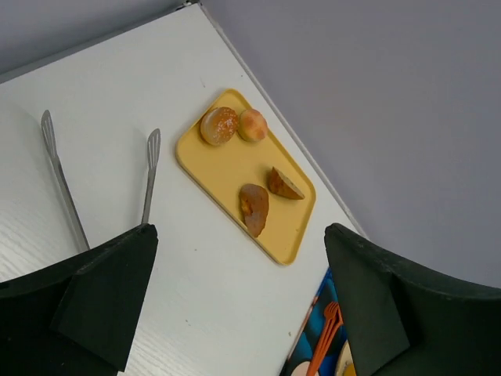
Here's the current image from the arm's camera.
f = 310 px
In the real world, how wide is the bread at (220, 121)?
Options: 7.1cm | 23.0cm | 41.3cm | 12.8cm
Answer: 7.1cm
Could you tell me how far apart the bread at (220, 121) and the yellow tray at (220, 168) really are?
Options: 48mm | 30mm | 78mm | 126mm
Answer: 78mm
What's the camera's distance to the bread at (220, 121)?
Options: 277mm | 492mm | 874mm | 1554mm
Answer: 492mm
